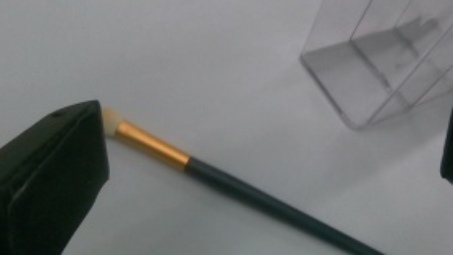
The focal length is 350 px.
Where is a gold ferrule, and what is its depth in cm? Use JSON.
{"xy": [129, 133], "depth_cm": 15.8}
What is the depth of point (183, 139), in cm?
16.3
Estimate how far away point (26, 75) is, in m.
0.17
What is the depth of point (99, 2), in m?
0.21
